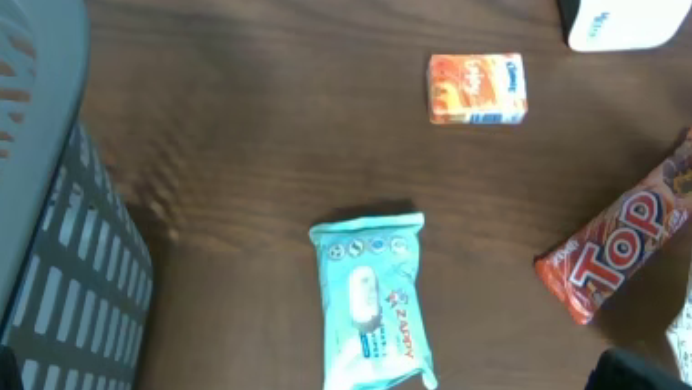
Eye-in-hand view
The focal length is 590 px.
The direct distance between the red Top bar at <632, 248> and pixel <104, 124> works out to 43.1 cm.
The red Top bar at <632, 248> has a depth from the camera of 44.5 cm.
Ranking pixel <325, 365> and pixel <44, 237> by depth, the farther comes out as pixel <325, 365>.
Pixel <221, 345> lies at roughly 43.1 cm from the camera.
